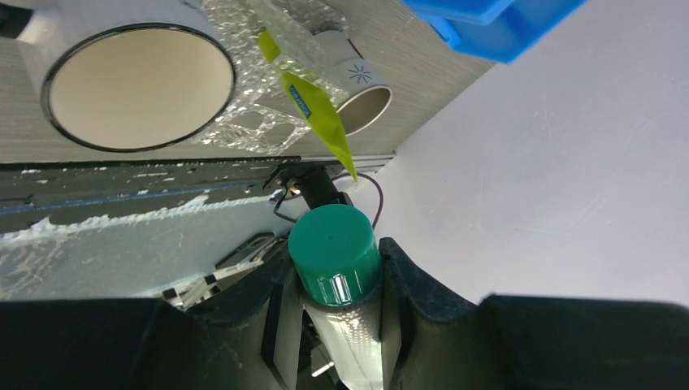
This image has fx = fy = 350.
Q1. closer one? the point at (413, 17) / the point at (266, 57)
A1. The point at (266, 57)

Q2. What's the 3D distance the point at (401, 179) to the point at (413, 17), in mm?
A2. ~504 mm

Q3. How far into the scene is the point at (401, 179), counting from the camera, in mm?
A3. ~886 mm

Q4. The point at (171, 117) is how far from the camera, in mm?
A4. ~196 mm

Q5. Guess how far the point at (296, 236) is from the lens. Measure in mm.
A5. ~111 mm

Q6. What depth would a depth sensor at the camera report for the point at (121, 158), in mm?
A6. ~356 mm

